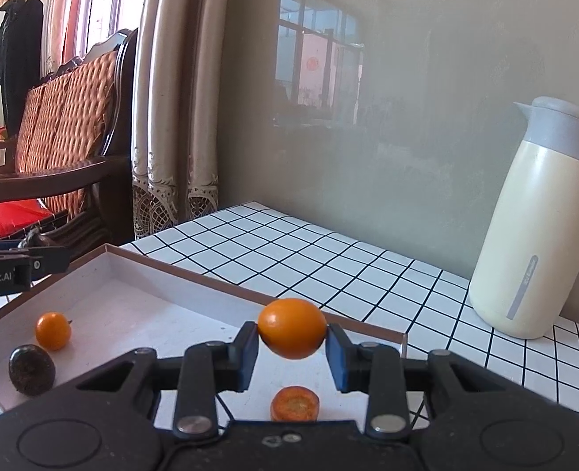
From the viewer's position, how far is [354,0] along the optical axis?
44.2 centimetres

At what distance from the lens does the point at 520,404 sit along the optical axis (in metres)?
0.05

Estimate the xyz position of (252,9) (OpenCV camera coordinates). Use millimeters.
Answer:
(-77, -466, 557)

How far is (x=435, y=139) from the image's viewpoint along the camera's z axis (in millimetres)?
440

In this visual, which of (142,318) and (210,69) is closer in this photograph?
(142,318)

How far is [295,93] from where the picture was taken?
559mm

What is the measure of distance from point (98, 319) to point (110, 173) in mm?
503

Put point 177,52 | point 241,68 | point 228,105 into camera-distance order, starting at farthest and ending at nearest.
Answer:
1. point 228,105
2. point 241,68
3. point 177,52

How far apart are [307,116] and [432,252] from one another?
0.32 meters

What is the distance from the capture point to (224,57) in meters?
0.63

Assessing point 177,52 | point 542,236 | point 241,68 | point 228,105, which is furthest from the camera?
point 228,105

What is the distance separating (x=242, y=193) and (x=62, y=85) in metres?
0.98

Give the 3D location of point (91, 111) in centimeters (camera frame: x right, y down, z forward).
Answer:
(-52.9, -33.9, 72.1)

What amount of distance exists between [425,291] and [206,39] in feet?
1.90

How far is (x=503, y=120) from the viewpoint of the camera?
1.210ft

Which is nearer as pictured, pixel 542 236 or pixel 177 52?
pixel 542 236

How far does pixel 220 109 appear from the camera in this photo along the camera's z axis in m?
0.67

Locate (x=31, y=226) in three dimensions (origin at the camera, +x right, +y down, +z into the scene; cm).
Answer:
(-67.3, -3.3, 66.4)

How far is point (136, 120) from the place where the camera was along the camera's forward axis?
60.0 centimetres

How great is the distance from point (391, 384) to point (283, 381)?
0.666ft

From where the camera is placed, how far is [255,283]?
39.1cm

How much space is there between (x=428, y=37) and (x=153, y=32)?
1.665 ft

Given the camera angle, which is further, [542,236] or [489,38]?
[489,38]
